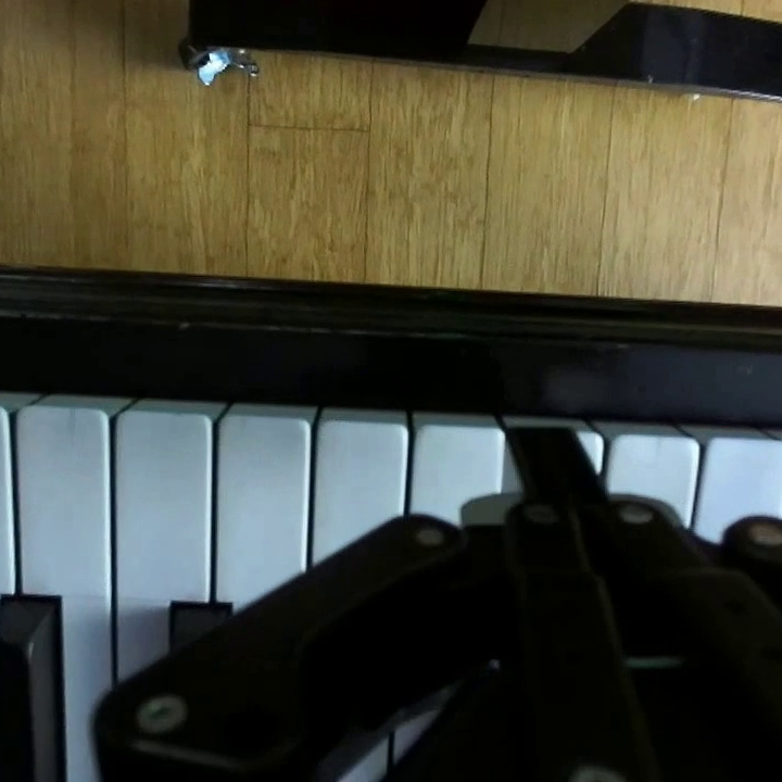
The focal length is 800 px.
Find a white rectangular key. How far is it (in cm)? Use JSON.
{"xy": [60, 425], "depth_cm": 18.9}
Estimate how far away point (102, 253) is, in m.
0.90
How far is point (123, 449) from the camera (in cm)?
19.0
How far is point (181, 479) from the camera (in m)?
0.19
